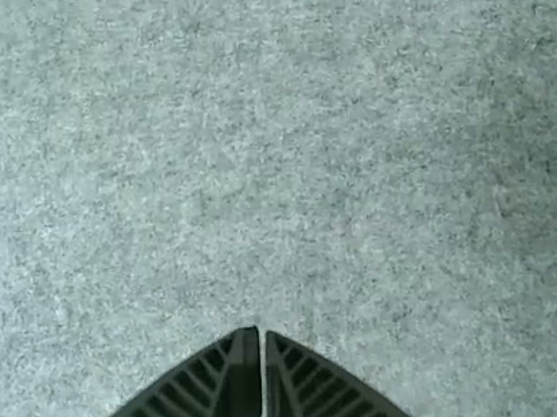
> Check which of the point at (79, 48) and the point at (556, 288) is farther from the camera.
point at (79, 48)
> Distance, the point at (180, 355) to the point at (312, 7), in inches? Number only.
7.6
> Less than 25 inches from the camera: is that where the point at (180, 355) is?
Yes
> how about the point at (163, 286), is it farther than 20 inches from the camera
No
